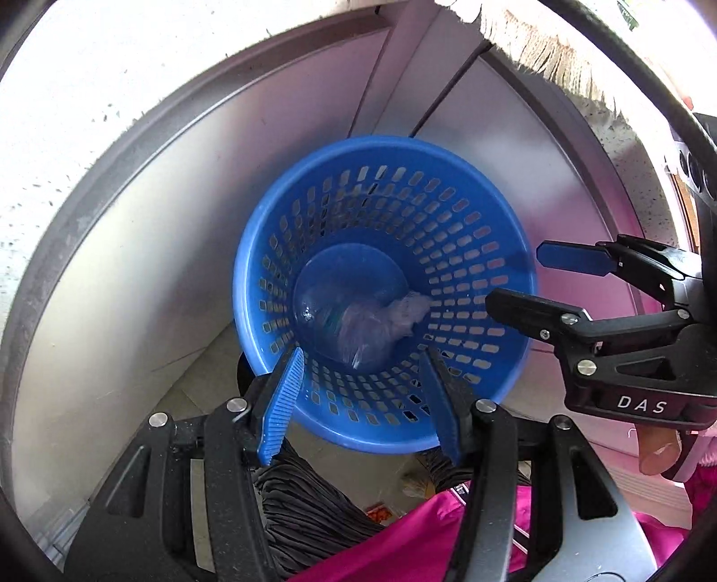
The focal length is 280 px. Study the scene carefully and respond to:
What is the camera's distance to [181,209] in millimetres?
136

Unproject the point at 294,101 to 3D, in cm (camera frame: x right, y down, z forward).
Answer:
(-4.1, -11.4, 14.3)

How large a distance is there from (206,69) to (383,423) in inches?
10.05

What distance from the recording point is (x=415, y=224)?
323mm

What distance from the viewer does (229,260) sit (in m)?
0.261

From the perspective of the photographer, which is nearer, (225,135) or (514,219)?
(225,135)

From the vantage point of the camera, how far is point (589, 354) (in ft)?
0.248

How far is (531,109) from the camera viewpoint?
0.148 metres

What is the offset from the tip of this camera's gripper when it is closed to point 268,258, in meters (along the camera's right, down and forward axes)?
(-0.073, -0.054, 0.082)

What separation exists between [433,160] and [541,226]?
12.4 centimetres

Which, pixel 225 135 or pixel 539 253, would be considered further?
pixel 539 253

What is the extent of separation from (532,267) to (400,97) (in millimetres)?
213

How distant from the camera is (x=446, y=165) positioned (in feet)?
0.728

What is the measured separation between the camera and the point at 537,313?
10.9 centimetres

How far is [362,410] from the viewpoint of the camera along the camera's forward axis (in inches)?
8.97

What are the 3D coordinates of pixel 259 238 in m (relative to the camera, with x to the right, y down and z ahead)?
(-0.068, -0.031, 0.177)

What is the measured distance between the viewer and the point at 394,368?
0.364 meters

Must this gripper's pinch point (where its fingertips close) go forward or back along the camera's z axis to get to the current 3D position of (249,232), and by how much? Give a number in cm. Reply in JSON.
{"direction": "forward", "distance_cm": 4.2}

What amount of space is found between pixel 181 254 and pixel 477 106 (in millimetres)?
265

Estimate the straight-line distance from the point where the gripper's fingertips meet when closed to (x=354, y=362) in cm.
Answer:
25.9

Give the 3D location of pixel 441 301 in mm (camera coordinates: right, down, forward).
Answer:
(108, 23, 354)

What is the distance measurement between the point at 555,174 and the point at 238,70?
0.233m

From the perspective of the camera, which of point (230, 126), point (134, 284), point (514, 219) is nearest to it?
point (230, 126)

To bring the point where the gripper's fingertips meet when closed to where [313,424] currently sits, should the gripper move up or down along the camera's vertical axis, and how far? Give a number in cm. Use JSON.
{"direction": "down", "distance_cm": 5.9}

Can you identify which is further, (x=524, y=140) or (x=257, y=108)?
(x=524, y=140)

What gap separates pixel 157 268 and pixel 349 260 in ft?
0.904

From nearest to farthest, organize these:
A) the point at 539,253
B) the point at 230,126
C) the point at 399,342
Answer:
the point at 230,126
the point at 539,253
the point at 399,342
